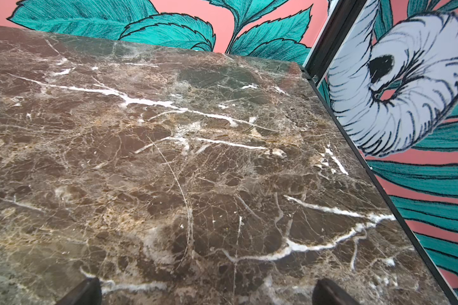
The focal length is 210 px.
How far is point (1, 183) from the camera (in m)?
0.18
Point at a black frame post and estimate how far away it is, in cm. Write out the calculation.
Position in the image: (331, 31)
Edge pixels: (330, 17), (350, 29)
Size in the image = √((350 − 330)² + (29 − 17)²) = 23 px
True size ≈ 4.0 cm
Distance from the camera = focal length × true size ÷ size in the image = 210 × 4.0 ÷ 23 = 36.5 cm
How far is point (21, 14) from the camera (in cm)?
34.3
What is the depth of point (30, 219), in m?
0.16
